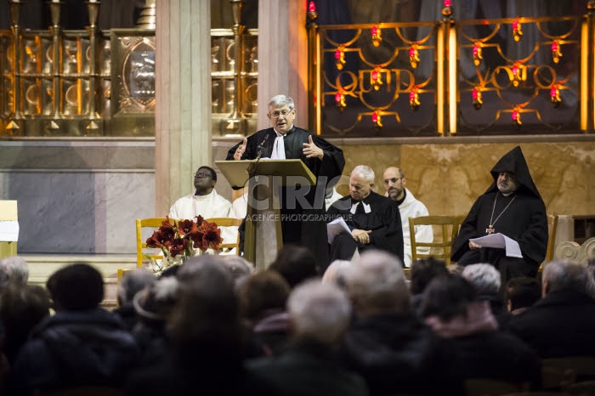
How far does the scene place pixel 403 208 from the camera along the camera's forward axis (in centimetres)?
2169

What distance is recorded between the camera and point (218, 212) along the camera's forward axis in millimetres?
21516

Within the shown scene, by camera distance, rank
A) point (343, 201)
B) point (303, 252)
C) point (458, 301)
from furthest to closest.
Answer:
point (343, 201), point (303, 252), point (458, 301)

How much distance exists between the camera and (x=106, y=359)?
307 inches

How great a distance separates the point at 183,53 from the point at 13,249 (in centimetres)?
412

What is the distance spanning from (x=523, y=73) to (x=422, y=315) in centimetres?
1798

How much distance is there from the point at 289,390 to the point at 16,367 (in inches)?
71.8

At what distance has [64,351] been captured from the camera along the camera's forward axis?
25.3ft

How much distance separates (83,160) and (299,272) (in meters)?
17.4

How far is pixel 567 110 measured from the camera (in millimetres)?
26250

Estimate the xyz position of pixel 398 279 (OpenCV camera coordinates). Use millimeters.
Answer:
(415, 334, 7562)

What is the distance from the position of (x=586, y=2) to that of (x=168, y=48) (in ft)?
24.6

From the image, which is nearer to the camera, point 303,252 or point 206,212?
point 303,252

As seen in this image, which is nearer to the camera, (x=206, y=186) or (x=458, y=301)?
(x=458, y=301)

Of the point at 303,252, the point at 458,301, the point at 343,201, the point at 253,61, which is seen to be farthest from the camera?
the point at 253,61

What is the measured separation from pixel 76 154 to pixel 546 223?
11303 millimetres

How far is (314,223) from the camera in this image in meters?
15.7

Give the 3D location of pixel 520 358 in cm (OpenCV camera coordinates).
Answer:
(102, 73, 839)

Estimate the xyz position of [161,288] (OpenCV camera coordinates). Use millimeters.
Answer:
(-616, 409, 8297)

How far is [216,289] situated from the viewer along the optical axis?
20.9 feet

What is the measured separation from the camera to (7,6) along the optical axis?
28.0m

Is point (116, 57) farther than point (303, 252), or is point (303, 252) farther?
point (116, 57)

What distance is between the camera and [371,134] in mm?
27062
